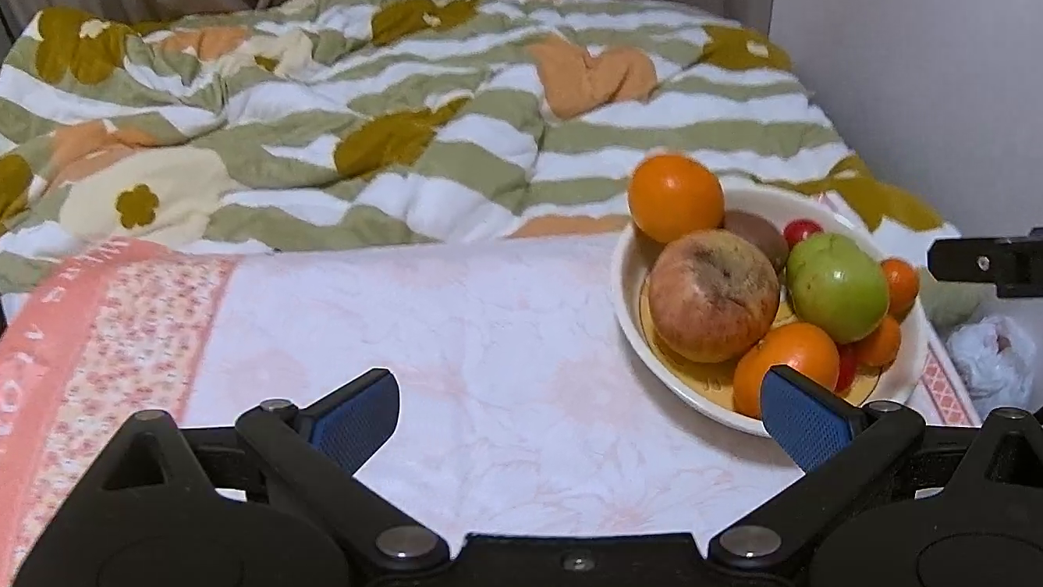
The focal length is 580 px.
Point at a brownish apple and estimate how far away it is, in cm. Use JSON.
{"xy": [712, 296], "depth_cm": 28.3}
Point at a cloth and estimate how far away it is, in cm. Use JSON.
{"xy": [441, 323], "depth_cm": 34.0}
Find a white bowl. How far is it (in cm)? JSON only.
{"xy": [913, 371], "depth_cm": 29.1}
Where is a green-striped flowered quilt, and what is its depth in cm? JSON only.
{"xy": [426, 120], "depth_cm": 80.9}
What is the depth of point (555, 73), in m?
0.881
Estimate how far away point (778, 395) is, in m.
0.133
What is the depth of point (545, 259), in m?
0.388
